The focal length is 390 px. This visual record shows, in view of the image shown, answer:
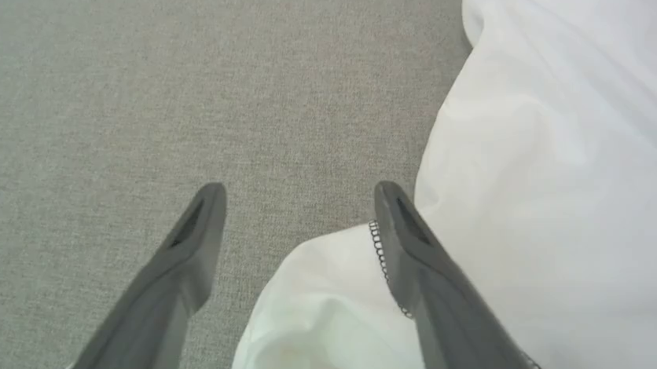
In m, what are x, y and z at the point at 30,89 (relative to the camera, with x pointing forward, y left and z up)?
(0.250, 0.206, 0.065)

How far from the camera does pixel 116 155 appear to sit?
0.219m

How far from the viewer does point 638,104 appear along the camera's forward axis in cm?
18.4

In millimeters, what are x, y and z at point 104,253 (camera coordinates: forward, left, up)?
(193, 112, -35)

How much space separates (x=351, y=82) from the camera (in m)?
0.235

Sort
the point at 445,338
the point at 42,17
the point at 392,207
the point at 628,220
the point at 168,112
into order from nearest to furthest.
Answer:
1. the point at 445,338
2. the point at 392,207
3. the point at 628,220
4. the point at 168,112
5. the point at 42,17

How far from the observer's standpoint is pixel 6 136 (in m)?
0.232

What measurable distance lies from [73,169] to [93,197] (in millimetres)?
25

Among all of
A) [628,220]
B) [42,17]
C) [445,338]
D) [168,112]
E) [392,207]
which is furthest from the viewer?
[42,17]

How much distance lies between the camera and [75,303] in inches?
7.28

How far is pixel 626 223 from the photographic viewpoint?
0.168 metres

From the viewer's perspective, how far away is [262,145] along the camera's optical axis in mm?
215

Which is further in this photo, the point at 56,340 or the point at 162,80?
the point at 162,80

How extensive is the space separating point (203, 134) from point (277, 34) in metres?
0.092

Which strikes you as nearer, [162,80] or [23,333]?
[23,333]

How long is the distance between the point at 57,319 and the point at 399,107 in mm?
205

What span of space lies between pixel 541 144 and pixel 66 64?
0.999 ft

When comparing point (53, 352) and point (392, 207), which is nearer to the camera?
point (392, 207)

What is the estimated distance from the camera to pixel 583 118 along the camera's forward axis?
18.6 centimetres

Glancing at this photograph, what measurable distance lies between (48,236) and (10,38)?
0.198m

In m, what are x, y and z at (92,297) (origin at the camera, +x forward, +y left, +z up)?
(0.186, 0.113, -0.054)

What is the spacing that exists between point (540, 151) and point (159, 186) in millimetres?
194

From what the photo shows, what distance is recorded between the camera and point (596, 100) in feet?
0.615
